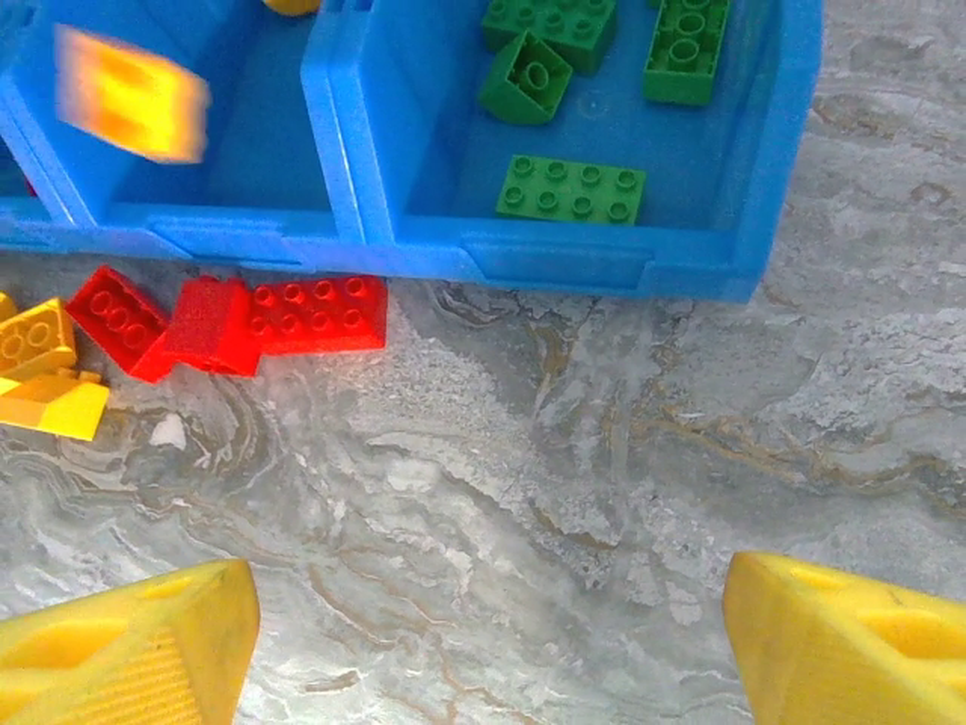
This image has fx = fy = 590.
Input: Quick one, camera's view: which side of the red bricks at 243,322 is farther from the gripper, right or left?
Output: Left
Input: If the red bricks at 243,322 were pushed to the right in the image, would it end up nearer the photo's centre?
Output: Yes
